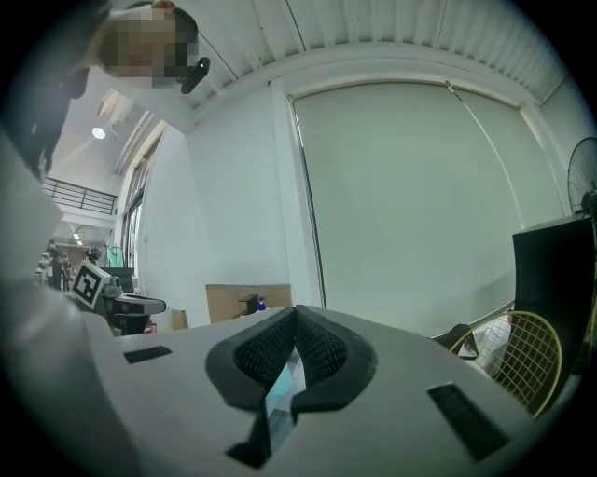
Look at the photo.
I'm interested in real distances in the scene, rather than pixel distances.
Give an estimate of the distance between the spot at pixel (195, 187) and the spot at pixel (345, 221). Estimated: 121.8 centimetres.
The spot at pixel (195, 187) or the spot at pixel (416, 277), farther from camera? The spot at pixel (195, 187) is further.
I want to know how far the spot at pixel (334, 287) is from the camera. 76.6 centimetres or so.
From this vantage point, how far off is the spot at pixel (358, 138)? The depth is 81.8 centimetres.
